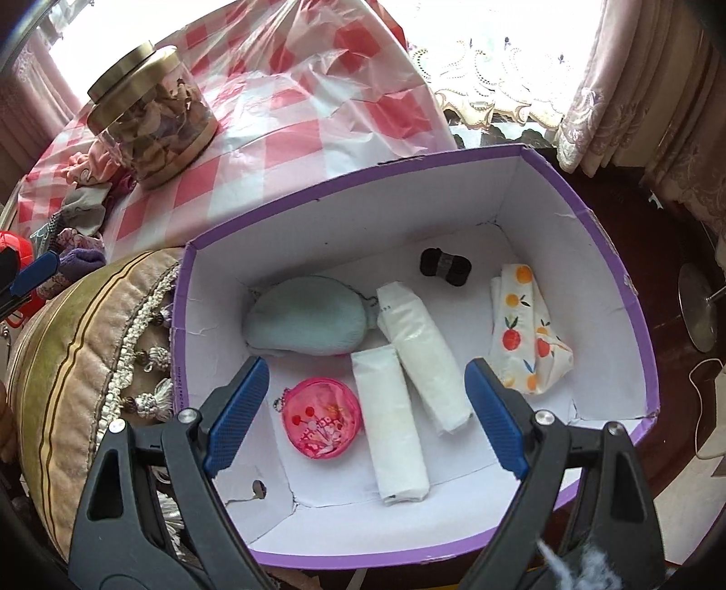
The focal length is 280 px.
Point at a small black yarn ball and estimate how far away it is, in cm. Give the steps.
Pixel: (445, 266)
Edge pixels: (420, 258), (469, 275)
Size in the image = sqrt((469 - 420)^2 + (275 - 258)^2) = 52 px
True size ≈ 4.9 cm
Distance = focal length * true size / size in the image = 280 * 4.9 / 52 = 26.4 cm
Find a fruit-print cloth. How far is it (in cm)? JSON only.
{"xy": [522, 327], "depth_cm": 22.0}
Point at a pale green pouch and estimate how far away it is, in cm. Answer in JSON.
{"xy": [309, 318], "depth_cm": 23.4}
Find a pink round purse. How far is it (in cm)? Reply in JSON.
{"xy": [322, 420], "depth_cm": 21.2}
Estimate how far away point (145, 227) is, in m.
0.23
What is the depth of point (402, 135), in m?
0.23
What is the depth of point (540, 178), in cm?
18.8
